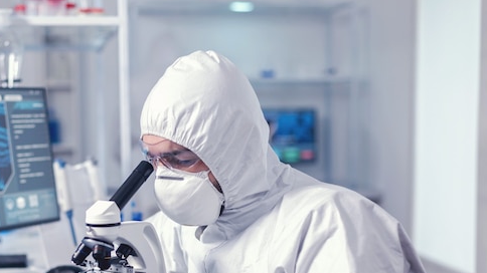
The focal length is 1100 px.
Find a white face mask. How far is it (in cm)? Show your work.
Location: (187, 196)
Edges: (156, 178), (218, 215)
Size in the image = √((218 - 156)² + (215 - 178)²) = 72 px
Real size ≈ 12.3 cm
Distance from the camera = focal length × real size / size in the image = 1100 × 12.3 / 72 = 187.9 cm
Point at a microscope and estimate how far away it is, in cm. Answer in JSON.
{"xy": [119, 265], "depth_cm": 182.9}
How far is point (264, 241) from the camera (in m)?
1.842
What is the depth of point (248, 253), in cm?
185.8
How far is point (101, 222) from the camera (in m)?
1.727
